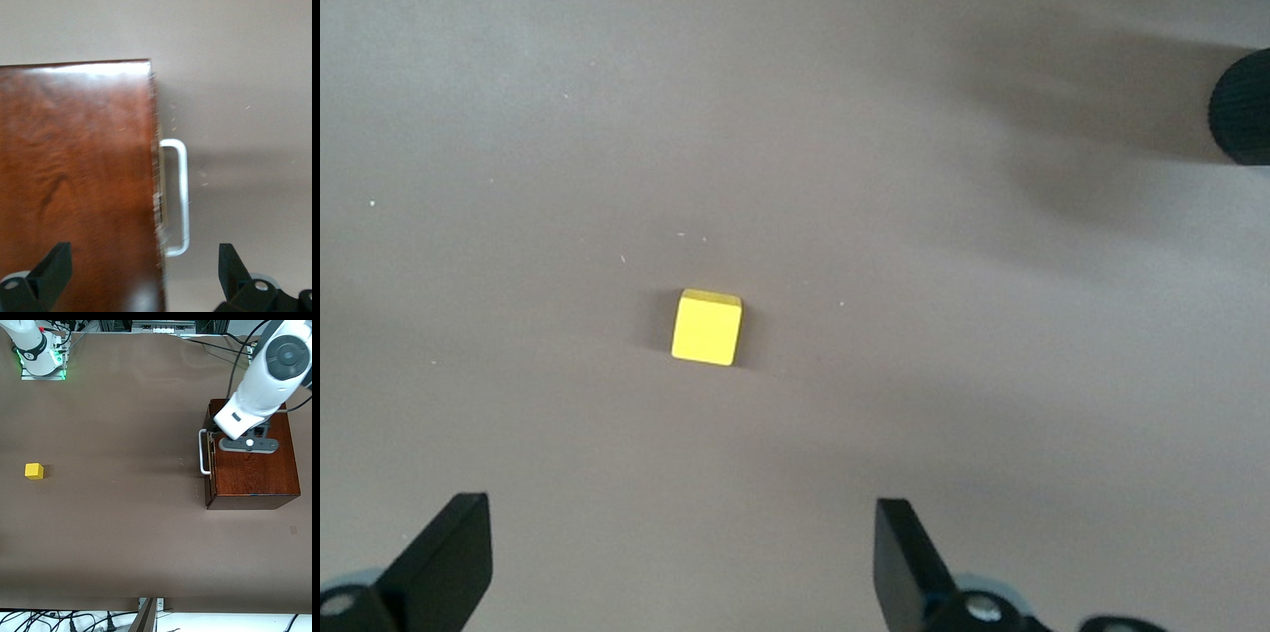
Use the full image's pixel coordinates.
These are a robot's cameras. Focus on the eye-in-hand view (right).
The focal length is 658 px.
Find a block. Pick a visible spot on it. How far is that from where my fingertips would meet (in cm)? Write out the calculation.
Where the fingertips would meet: at (689, 514), depth ≈ 16.4 cm
Block: at (707, 328), depth ≈ 52.3 cm
Ahead = object depth − fingertip depth = 52.3 − 16.4 = 35.9 cm
Right of the fingertips ≈ -0.9 cm
Down from the fingertips ≈ -1.8 cm
Straight-line distance = √(ahead² + right² + down²) = √(35.9² + (-0.9)² + (-1.8)²) = 36.0 cm
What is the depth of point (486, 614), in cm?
61.2
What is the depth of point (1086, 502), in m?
0.593
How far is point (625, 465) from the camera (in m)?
0.590
